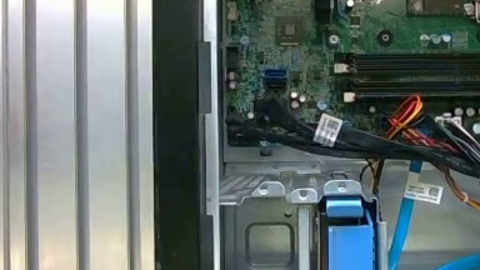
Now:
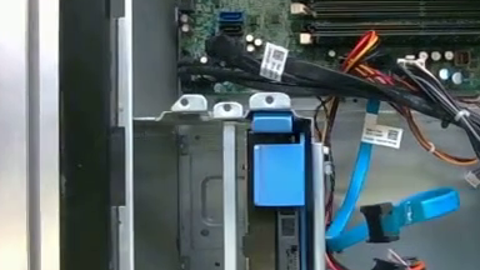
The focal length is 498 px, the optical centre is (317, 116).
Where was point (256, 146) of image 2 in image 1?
[330, 228]
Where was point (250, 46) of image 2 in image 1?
[295, 103]
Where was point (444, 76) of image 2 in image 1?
[477, 131]
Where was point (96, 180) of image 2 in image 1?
[189, 266]
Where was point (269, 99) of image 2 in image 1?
[342, 185]
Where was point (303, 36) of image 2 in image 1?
[346, 95]
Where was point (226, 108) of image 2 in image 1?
[303, 194]
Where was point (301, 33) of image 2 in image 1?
[345, 92]
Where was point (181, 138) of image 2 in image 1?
hidden
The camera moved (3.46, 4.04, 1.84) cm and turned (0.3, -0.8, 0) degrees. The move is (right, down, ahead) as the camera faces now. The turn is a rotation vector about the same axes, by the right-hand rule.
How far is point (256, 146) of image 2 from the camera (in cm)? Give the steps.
Same point in image 1: (330, 228)
Lens distortion: small
Without the rotation = (330, 228) rotated by (-0.3, 0.8, 0) degrees = (337, 231)
Disparity in y = 231 − 146 = 85 px
Pixels from centre = 231 − 116 = 115 px
Depth = (focal length × move down − pixels from centre × move ahead) ÷ disparity = (498 × 4.04 − 115 × 1.84) ÷ 85 = (2011.92 − 211.6) ÷ 85 = 1800.32 ÷ 85 = 21.2 cm
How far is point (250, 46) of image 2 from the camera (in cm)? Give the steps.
Same point in image 1: (295, 103)
Lens distortion: small
Without the rotation = (295, 103) rotated by (-0.3, 0.8, 0) degrees = (302, 106)
Disparity in y = 106 − 46 = 60 px
Pixels from centre = 106 − 116 = -10 px
Depth = (focal length × move down − pixels from centre × move ahead) ÷ disparity = (498 × 4.04 − (-10) × 1.84) ÷ 60 = (2011.92 − (-18.4)) ÷ 60 = 2030.32 ÷ 60 = 33.8 cm
